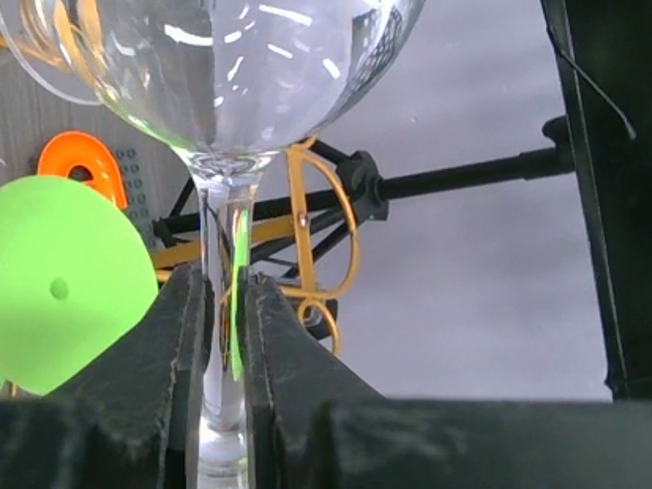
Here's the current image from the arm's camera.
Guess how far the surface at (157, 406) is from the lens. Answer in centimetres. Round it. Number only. 7
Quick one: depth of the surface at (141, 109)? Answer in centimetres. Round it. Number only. 10
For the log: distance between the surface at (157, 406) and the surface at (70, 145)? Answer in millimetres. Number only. 582
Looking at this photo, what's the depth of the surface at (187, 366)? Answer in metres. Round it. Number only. 0.09
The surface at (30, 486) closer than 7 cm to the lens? Yes.
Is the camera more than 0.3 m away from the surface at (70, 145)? Yes.
